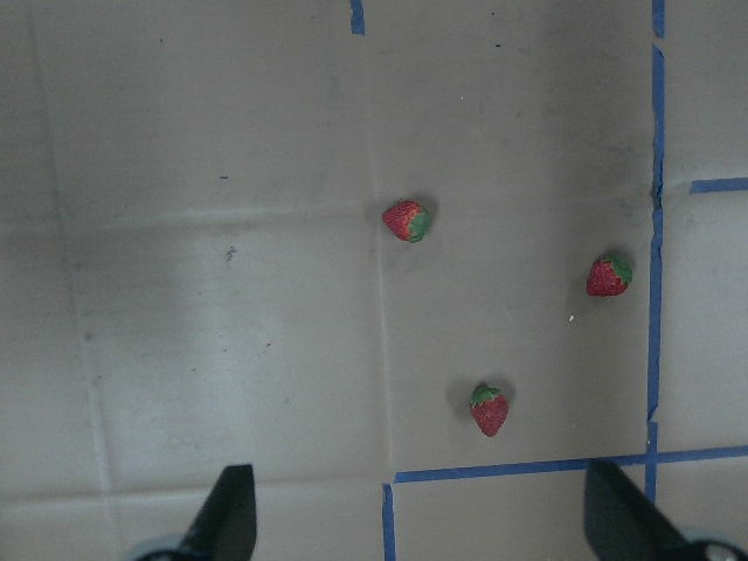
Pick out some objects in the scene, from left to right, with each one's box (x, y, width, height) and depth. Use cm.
- red strawberry: [382, 201, 48, 42], 41.7 cm
- red strawberry: [470, 385, 38, 52], 45.2 cm
- red strawberry: [587, 256, 45, 41], 42.9 cm

